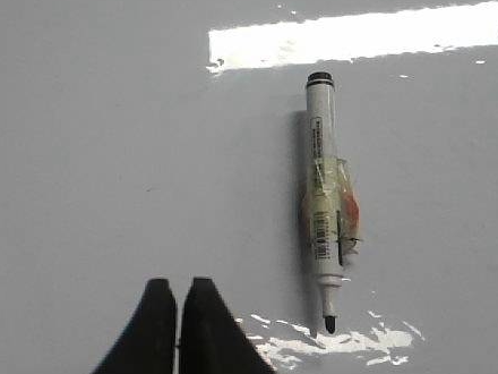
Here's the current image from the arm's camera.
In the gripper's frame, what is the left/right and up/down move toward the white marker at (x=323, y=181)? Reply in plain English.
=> The sideways and vertical offset from the gripper's axis to the white marker at (x=323, y=181) is 7.6 cm right and 3.9 cm down.
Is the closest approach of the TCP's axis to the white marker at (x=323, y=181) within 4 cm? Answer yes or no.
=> No
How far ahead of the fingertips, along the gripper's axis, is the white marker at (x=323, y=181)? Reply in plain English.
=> Projected onto the approach axis, the distance from the fingertips to the white marker at (x=323, y=181) comes to 16.5 cm.
